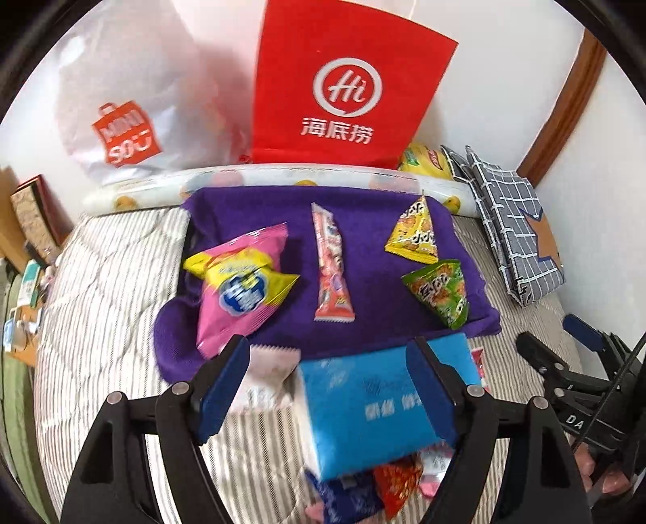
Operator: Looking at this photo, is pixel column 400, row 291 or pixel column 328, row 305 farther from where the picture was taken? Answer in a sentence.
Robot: Pixel column 400, row 291 sits farther back.
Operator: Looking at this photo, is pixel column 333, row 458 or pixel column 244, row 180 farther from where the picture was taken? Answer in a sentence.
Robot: Pixel column 244, row 180 sits farther back.
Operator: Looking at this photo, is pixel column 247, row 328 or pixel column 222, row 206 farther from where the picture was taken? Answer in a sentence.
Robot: Pixel column 222, row 206 sits farther back.
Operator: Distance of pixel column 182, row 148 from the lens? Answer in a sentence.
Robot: It's 9.4 inches away.
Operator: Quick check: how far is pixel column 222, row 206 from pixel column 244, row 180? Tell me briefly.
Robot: Best guess: 1.6 inches.
